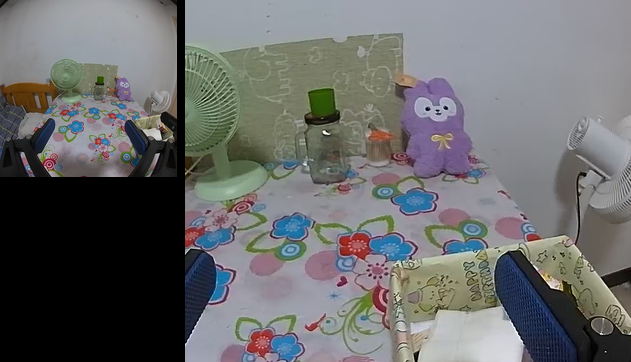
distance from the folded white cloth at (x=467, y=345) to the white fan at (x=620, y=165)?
0.670 m
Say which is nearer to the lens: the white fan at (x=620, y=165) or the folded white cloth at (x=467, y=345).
The folded white cloth
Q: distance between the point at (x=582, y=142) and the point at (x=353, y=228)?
0.545 m
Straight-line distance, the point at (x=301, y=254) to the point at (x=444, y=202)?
0.264 m
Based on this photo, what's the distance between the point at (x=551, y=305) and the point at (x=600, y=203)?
0.795 m
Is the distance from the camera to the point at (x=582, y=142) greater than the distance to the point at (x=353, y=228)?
Yes
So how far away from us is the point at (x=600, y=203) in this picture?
0.746 m
